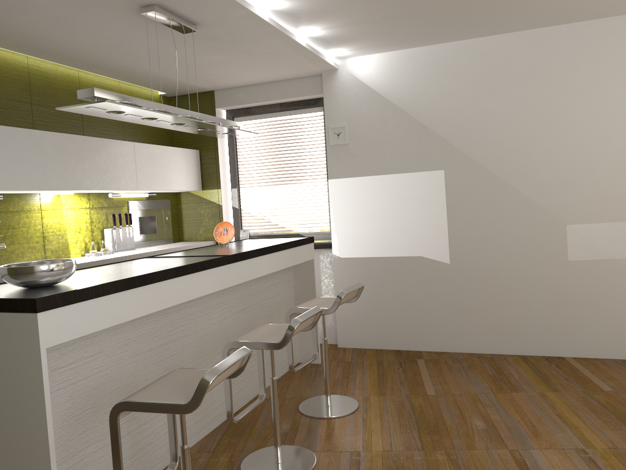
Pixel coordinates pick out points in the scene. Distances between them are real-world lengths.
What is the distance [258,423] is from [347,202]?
91.8 inches

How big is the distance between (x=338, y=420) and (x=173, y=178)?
298 cm

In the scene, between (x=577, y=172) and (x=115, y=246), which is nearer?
(x=577, y=172)

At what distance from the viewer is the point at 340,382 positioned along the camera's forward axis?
4.30 m

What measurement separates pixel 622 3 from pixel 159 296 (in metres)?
3.86

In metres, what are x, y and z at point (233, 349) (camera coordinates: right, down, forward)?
(-0.43, 0.62, 2.93)

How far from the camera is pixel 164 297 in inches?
109

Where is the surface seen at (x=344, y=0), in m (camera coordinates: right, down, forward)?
(0.21, -1.55, 3.59)

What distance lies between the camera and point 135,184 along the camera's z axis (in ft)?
15.8

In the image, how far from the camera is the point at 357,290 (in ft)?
12.5

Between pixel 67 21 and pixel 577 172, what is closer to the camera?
pixel 67 21

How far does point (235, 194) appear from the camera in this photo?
590 centimetres

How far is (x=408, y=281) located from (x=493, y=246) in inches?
32.2

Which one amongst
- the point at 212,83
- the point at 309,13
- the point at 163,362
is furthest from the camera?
the point at 212,83

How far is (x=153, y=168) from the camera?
5077mm

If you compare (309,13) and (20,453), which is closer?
(20,453)

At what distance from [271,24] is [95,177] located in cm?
188

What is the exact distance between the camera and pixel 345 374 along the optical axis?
448cm

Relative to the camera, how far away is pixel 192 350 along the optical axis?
3.34 m

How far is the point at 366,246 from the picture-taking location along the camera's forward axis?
202 inches

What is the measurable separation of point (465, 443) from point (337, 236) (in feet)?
8.22

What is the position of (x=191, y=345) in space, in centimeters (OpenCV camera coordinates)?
(-75, 68, 332)

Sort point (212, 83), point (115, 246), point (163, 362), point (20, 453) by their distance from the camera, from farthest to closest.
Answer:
point (212, 83) > point (115, 246) > point (163, 362) > point (20, 453)
